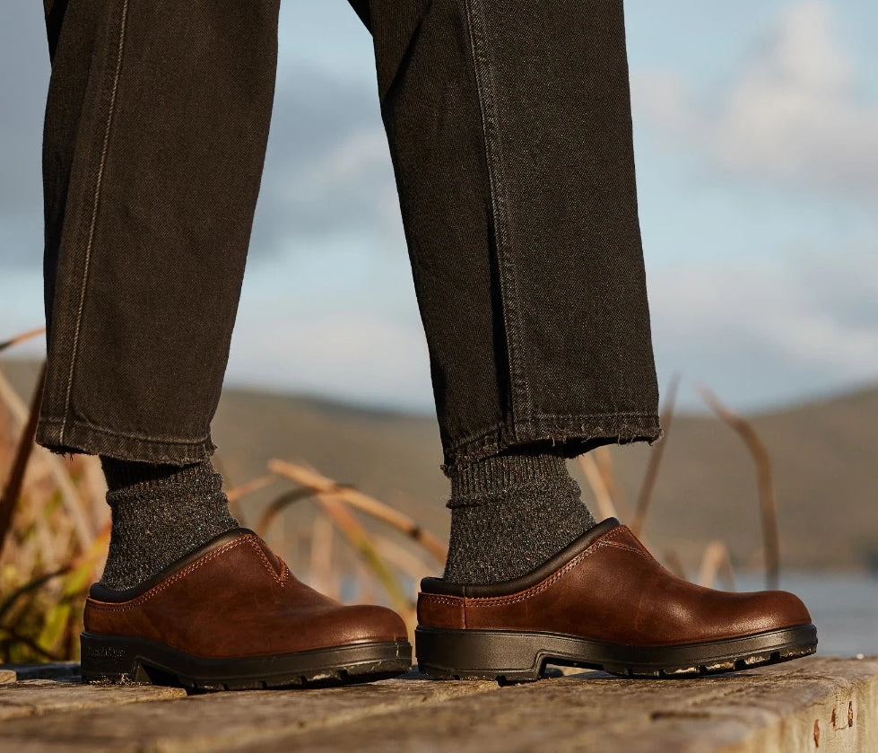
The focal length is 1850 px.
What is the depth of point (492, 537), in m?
1.372
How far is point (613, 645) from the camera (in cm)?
135.3
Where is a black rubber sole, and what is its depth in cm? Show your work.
Location: (595, 654)
Opposite edges: (418, 654), (816, 649)
Size in the image = sqrt((816 - 418)^2 + (654 - 649)^2) = 398 px
Actual size ≈ 29.1 cm
Distance = focal length * actual size / size in the image = 1850 * 29.1 / 398 = 135.3 cm
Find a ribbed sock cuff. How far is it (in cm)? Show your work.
Location: (169, 485)
Opposite edges: (107, 493), (221, 479)
Size in the image = sqrt((221 - 107)^2 + (493 - 479)^2) = 115 px
Actual size ≈ 8.6 cm
Distance = focal length * actual size / size in the image = 1850 * 8.6 / 115 = 138.3 cm
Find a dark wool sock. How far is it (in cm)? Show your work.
Location: (510, 517)
Opposite edges: (446, 562), (571, 479)
Size in the image = sqrt((571 - 446)^2 + (562 - 479)^2) = 150 px
Actual size ≈ 11.1 cm
Distance = focal length * actual size / size in the image = 1850 * 11.1 / 150 = 136.9 cm
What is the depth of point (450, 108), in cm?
132.8
